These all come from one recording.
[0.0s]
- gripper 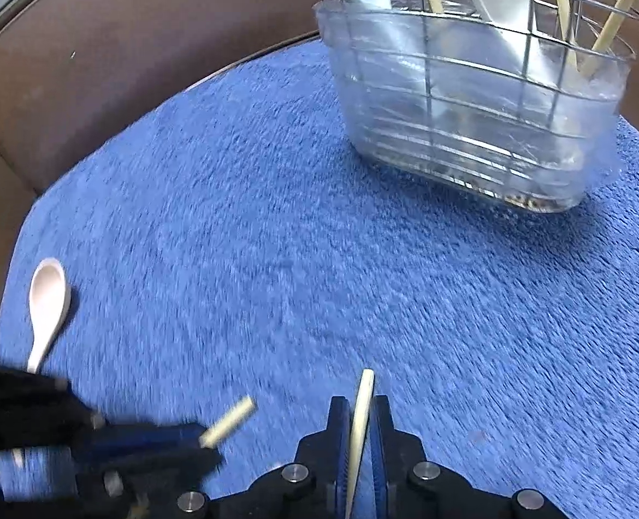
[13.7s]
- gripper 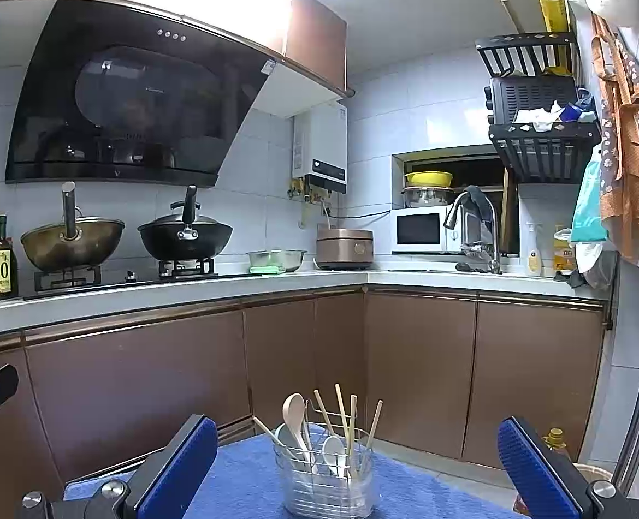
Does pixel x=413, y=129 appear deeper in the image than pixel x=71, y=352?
yes
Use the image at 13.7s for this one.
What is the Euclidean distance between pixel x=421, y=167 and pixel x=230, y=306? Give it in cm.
approximately 152.5 cm
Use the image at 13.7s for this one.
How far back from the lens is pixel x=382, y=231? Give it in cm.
approximately 188.6 cm
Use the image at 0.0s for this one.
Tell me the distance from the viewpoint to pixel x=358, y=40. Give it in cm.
approximately 12.5 cm
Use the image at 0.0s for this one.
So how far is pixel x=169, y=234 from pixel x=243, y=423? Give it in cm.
approximately 12.7 cm
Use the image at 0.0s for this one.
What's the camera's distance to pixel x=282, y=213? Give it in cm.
approximately 18.1 cm
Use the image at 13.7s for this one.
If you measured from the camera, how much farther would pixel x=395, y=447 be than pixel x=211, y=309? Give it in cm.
approximately 43.7 cm
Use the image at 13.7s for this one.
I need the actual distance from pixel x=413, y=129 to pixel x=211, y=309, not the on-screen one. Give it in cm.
approximately 154.3 cm
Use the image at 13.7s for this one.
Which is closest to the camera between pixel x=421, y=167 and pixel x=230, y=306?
pixel x=230, y=306
